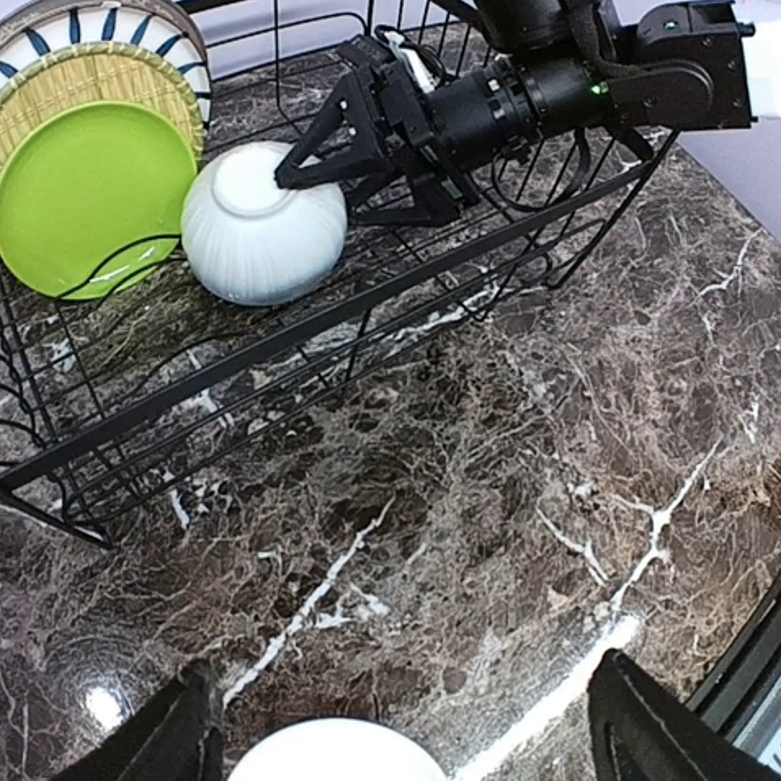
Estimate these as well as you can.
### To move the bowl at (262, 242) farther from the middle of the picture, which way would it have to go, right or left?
Left

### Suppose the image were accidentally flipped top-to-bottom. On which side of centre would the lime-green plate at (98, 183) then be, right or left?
Left

